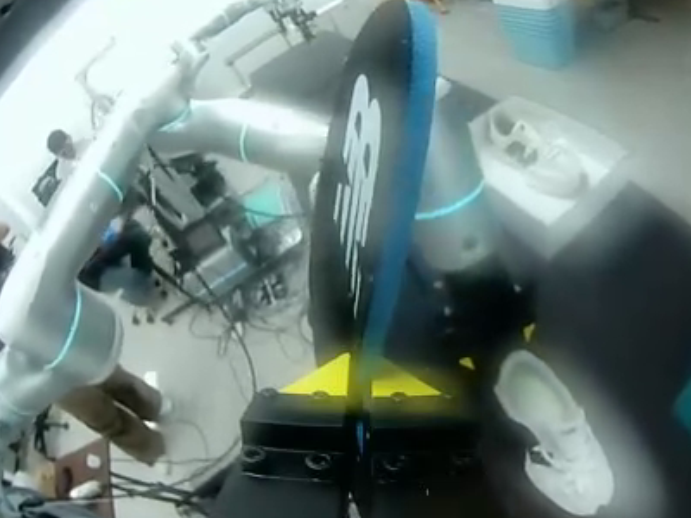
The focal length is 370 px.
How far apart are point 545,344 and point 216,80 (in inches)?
174.68

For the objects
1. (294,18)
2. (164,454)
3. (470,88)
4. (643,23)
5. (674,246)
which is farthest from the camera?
(643,23)

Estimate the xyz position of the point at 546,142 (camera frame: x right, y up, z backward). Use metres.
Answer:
(0.440, 0.248, -0.682)

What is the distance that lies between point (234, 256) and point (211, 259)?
133 mm

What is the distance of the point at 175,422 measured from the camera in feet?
5.985

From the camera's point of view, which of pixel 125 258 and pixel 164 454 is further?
pixel 125 258

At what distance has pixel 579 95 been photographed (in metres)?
1.865

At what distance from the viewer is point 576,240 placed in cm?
61.9

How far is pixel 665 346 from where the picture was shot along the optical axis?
0.420 metres

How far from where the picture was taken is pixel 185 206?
2.062 m

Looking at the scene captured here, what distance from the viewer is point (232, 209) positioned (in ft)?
7.935

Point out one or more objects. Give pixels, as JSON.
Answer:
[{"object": "insole", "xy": [368, 211]}]

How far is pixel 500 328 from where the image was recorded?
0.452 m

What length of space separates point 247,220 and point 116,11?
3.074m

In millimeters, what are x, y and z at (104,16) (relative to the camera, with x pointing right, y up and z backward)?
(-2742, 2562, -2692)

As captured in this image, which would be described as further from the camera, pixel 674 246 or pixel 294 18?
pixel 294 18

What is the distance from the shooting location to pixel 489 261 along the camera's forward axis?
37.7 centimetres

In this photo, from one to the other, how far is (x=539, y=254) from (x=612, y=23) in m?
3.153
